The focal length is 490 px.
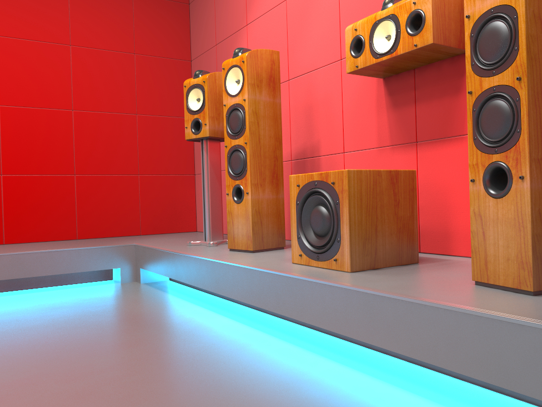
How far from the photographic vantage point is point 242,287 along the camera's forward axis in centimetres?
201

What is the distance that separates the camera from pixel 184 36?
4.30 metres

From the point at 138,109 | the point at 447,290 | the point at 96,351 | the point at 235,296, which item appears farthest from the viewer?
the point at 138,109

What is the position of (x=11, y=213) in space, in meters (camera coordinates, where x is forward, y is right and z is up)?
(3.58, -1.88, -0.07)

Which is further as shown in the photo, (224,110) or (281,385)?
(224,110)

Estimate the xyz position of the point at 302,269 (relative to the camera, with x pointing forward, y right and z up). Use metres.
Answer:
(1.82, 0.12, -0.25)

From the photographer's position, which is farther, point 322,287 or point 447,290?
point 322,287

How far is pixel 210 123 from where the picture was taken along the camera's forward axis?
9.48ft

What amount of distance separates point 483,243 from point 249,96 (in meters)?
1.44

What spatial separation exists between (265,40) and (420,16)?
153cm

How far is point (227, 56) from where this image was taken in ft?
12.3

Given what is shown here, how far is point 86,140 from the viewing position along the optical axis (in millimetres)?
3858

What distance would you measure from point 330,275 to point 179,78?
3.08 m

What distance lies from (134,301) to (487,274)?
185 cm

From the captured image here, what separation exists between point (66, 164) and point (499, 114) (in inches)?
130

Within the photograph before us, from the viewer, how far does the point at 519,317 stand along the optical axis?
3.34 feet

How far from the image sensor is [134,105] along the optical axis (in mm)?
4059

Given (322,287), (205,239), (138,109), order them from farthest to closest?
(138,109) → (205,239) → (322,287)

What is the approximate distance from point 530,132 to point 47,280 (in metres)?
2.90

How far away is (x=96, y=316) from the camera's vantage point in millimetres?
2284

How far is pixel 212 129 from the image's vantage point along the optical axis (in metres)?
2.90

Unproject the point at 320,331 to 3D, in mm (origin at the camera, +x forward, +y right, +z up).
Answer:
(1902, 192, -492)
